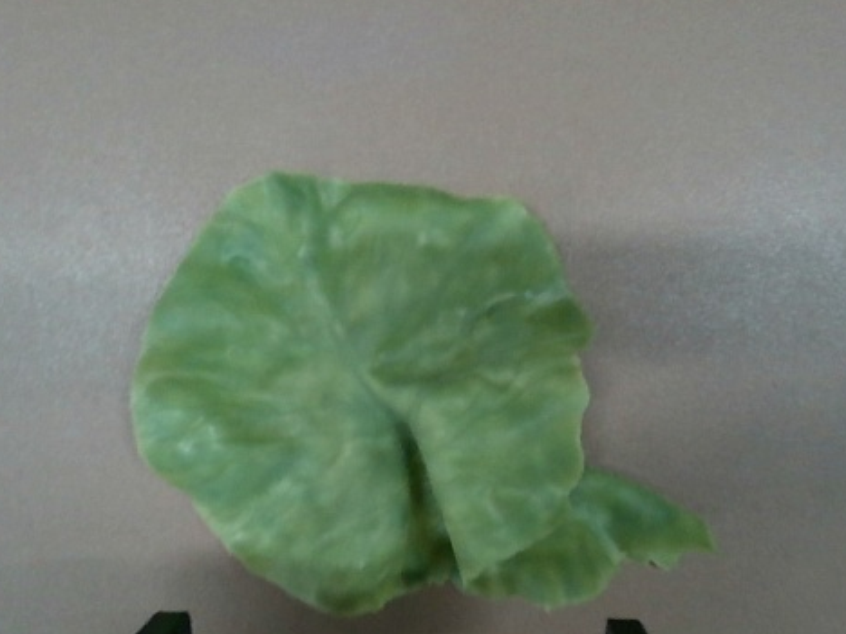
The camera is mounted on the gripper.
<question>How wide is the lettuce near (358, 387) where the fingers would close on it? Report lengths in mm. Leave out the unit.</question>
<answer>110</answer>
<question>How far does the camera sit from the lettuce near (358, 387)? Report lengths in mm. Leave out the unit.</question>
<answer>174</answer>
